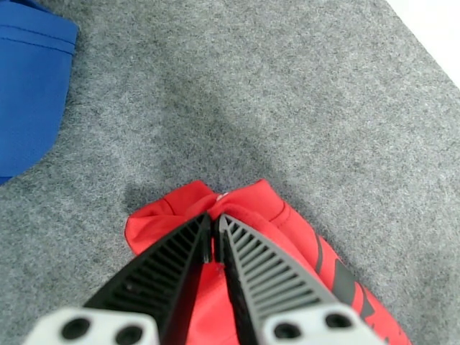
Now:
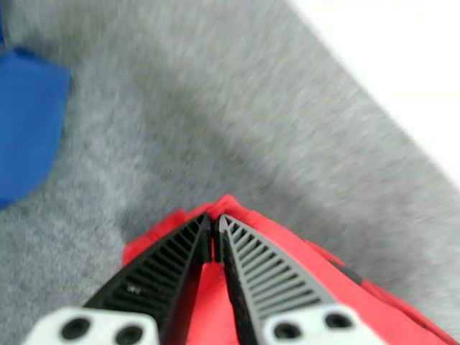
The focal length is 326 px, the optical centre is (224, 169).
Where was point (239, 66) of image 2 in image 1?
[277, 22]
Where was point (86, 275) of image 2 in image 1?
[97, 262]
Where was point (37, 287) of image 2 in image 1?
[42, 272]
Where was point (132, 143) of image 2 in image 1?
[150, 112]
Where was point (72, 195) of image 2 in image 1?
[81, 170]
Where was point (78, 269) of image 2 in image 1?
[88, 254]
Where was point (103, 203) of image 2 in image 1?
[116, 180]
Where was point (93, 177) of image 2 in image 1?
[105, 150]
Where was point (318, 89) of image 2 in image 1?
[369, 53]
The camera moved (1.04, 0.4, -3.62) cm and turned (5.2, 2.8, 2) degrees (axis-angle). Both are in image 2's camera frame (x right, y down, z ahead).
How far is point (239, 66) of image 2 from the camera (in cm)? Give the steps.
Match in image 1: (277, 22)
Lens distortion: small
With the camera's turn undone = (277, 22) rotated by (-5.2, -2.8, -2) degrees = (255, 56)
Disparity in x = 255 − 239 = 16 px
Pixels from centre = 255 − 224 = 31 px
Depth = (focal length × move right − pixels from centre × move ahead) ÷ disparity = (326 × 1.04 − 31 × (-3.62)) ÷ 16 = (339.04 − (-112.22)) ÷ 16 = 451.26 ÷ 16 = 28.2 cm
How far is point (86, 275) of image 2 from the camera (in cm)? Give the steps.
Match in image 1: (97, 262)
Lens distortion: small
With the camera's turn undone = (97, 262) rotated by (-5.2, -2.8, -2) degrees = (78, 302)
Disparity in y = 302 − 275 = 27 px
Pixels from centre = 302 − 169 = 133 px
Depth = (focal length × move down − pixels from centre × move ahead) ÷ disparity = (326 × 0.4 − 133 × (-3.62)) ÷ 27 = (130.4 − (-481.46)) ÷ 27 = 611.86 ÷ 27 = 22.7 cm
